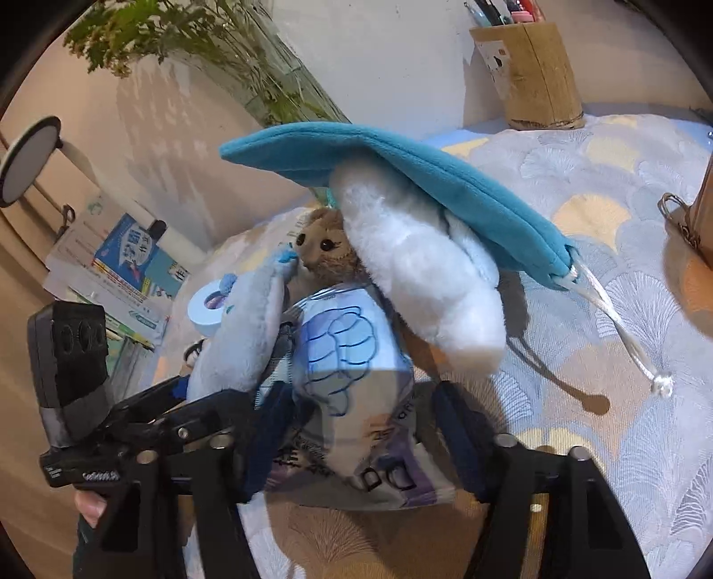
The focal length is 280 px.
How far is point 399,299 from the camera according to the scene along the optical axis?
86 millimetres

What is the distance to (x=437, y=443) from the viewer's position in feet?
0.348

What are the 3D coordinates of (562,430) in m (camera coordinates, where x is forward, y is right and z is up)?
(0.081, 0.082, -0.047)

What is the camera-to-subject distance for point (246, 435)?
0.251ft

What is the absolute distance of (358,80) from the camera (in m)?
0.229

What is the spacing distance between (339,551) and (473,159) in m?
0.292

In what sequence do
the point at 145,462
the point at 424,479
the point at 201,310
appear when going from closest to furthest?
the point at 145,462 → the point at 424,479 → the point at 201,310

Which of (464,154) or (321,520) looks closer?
(321,520)

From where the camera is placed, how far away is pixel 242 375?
0.367 feet

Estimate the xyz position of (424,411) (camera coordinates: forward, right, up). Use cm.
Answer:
(12.0, 3.0, -4.5)

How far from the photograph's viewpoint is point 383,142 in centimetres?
6.4

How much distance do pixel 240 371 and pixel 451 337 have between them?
88 mm

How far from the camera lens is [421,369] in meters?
0.133

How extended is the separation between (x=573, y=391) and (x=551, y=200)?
0.124 metres

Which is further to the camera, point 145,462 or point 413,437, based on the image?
point 413,437

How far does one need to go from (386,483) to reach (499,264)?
0.307ft

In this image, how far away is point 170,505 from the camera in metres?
0.048

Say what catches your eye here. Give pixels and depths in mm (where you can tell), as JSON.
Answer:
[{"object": "white plush", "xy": [424, 276], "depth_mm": 75}, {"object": "cardboard pen holder", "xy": [530, 71]}, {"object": "soft plastic packet", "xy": [352, 356], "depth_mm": 102}, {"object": "teal pouch", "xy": [445, 182], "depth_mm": 65}, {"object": "brown bag", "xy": [695, 223]}]
